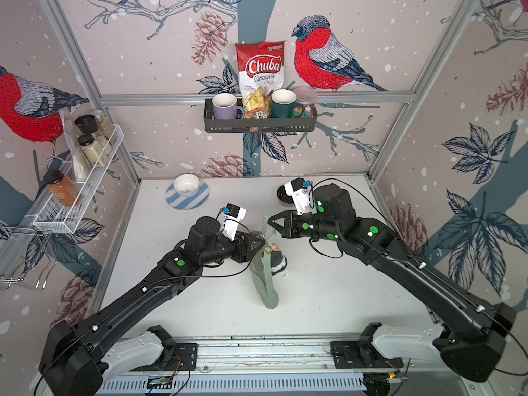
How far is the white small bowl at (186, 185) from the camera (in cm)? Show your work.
Edges: (173, 185), (200, 185)
Physical span ~ 12.0 cm
Span in pixels = 200 - 173 = 27 px
Focal length ~ 250 px
Distance = focal length * physical span / span in pixels = 250 * 12.0 / 27 = 111.1 cm
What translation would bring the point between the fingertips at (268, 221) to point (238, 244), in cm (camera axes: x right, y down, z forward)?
-8.2, 5.5, -4.6
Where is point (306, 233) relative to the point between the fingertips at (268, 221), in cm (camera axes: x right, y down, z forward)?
7.9, 2.1, -9.8
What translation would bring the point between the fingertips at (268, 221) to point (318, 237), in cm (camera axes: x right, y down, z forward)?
10.2, 2.7, -11.2
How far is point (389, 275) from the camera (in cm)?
47.1
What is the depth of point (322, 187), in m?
0.542
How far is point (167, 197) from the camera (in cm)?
116.0
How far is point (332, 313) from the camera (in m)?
0.831
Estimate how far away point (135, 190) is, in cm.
126.9
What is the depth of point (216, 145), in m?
1.167
